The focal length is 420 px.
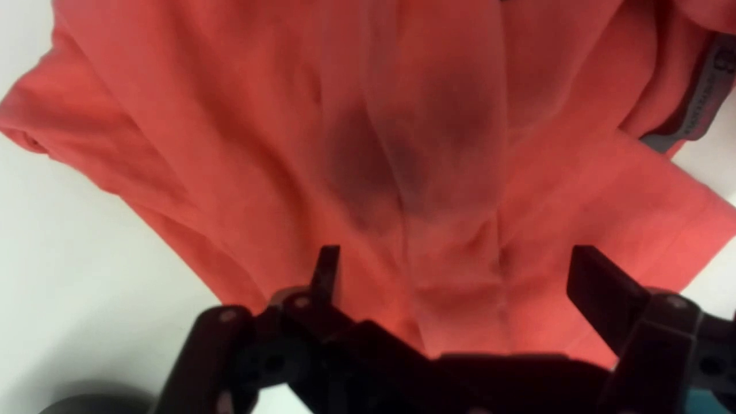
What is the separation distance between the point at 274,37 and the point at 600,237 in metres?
0.151

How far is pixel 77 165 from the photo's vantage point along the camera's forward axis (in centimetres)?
17.9

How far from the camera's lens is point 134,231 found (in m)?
0.209

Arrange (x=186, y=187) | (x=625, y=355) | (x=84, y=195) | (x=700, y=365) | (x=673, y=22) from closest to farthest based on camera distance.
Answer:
(x=625, y=355), (x=700, y=365), (x=673, y=22), (x=186, y=187), (x=84, y=195)

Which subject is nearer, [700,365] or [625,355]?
[625,355]

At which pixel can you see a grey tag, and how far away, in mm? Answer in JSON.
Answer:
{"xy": [703, 95], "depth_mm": 152}

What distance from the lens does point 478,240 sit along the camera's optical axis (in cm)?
16.3

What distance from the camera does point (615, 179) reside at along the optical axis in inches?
6.65

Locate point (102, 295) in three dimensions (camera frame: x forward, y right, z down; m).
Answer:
(0.224, -0.142, 0.046)

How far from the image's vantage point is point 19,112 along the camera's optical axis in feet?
0.570

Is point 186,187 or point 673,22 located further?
point 186,187

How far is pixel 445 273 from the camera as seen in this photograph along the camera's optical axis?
0.553 feet

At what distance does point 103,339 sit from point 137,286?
44mm

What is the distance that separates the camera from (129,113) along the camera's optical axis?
16.9 centimetres

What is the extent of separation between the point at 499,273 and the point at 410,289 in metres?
0.037

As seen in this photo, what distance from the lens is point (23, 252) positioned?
21.9 cm

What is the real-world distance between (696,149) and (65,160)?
0.260 metres

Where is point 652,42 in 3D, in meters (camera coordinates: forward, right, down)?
(0.151, 0.101, -0.060)
